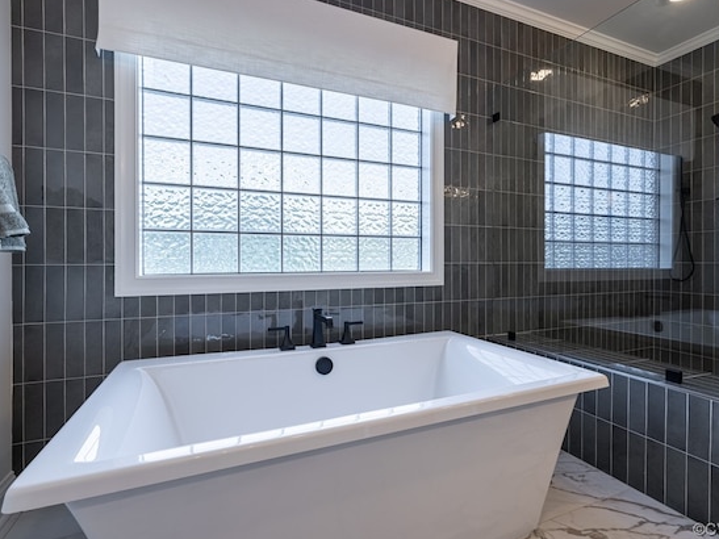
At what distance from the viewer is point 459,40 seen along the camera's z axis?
2.45m

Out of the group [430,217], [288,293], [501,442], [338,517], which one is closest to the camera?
[338,517]

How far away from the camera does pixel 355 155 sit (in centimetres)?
228

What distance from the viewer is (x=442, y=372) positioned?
211 cm

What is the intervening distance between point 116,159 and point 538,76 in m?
2.73

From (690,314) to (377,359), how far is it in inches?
75.7

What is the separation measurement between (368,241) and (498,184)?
1.05m

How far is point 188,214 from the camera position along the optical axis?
74.4 inches

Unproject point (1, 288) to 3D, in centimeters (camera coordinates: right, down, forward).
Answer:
(-145, 8, 151)

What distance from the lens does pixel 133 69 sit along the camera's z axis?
1.73 meters

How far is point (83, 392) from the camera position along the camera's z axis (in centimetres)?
170

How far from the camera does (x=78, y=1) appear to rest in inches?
64.8

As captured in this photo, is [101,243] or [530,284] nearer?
[101,243]

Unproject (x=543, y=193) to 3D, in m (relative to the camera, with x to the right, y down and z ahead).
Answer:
(1.32, -0.54, 2.72)

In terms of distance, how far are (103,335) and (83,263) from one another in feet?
1.11

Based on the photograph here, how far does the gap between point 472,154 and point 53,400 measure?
105 inches

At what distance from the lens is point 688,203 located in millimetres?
2436

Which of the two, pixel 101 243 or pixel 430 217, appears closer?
pixel 101 243

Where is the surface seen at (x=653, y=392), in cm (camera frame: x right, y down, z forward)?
(130, 54, 168)

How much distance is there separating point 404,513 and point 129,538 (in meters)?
0.74

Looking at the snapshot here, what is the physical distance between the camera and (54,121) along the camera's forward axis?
1.62 meters

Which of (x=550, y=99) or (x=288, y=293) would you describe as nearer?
(x=288, y=293)

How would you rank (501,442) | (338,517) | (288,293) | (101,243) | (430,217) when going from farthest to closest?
(430,217) > (288,293) > (101,243) > (501,442) > (338,517)
